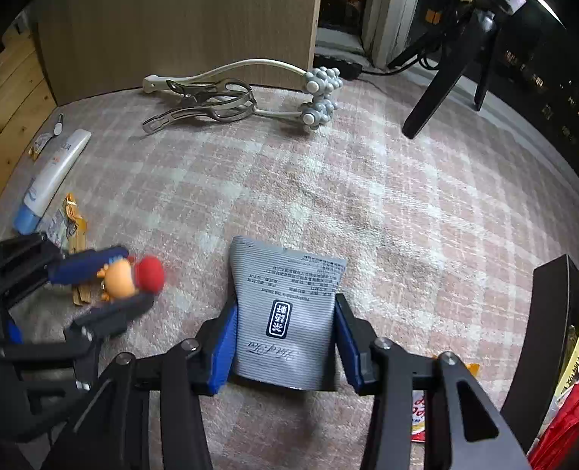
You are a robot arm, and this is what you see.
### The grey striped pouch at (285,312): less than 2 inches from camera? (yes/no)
no

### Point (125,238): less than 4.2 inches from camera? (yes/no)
no

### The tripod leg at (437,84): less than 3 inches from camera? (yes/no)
no

